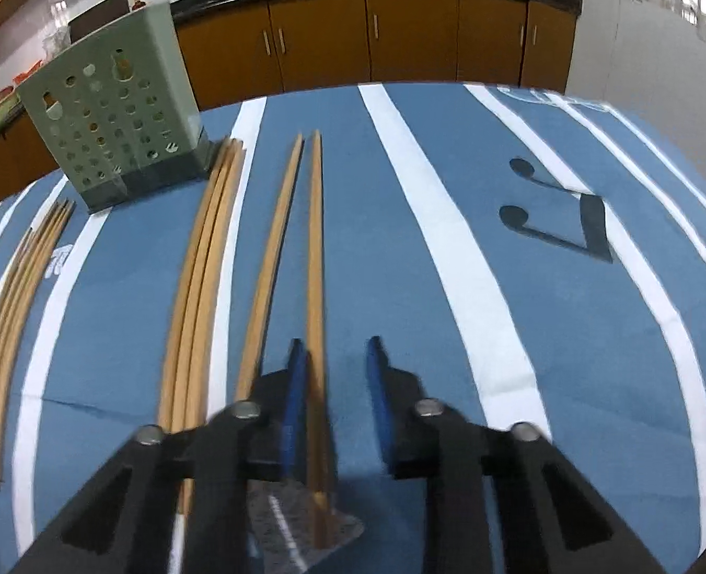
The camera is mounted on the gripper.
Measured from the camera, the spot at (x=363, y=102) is 28.5 cm away.
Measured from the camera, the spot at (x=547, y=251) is 16.1 cm away.
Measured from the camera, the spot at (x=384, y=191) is 19.6 cm away.
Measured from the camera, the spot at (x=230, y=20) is 83.6 cm away.
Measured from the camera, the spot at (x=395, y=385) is 9.2 cm away.
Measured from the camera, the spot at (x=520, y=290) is 14.7 cm away.
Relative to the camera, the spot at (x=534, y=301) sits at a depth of 14.3 cm.
